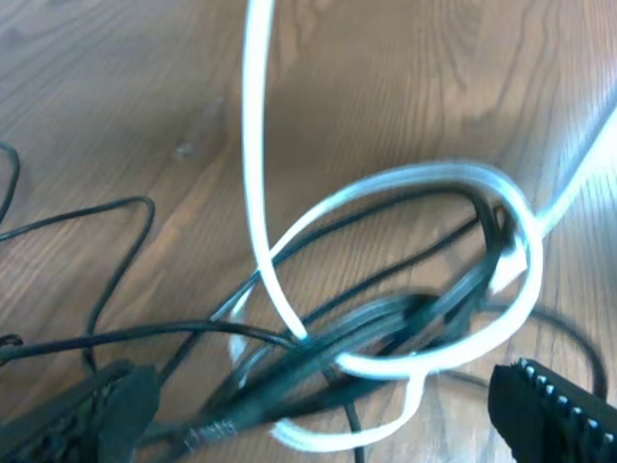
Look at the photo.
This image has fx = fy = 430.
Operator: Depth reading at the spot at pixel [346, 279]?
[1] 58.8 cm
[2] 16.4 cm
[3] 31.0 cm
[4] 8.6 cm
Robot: [3]
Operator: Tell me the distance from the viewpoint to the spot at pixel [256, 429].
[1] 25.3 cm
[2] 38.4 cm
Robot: [1]
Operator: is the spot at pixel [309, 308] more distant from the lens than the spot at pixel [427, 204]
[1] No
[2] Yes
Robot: [1]
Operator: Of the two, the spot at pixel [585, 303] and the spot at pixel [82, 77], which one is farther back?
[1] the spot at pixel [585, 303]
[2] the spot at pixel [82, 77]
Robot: [2]
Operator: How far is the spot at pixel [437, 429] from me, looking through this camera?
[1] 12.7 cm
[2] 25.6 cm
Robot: [2]
